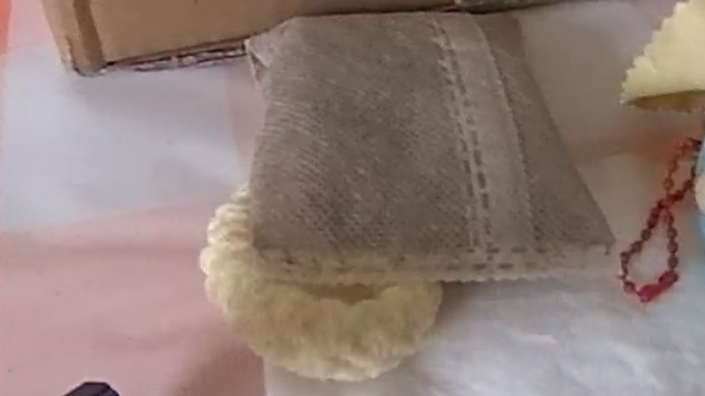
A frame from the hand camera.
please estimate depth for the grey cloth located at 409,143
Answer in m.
0.172 m
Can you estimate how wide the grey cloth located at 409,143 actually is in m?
0.060 m
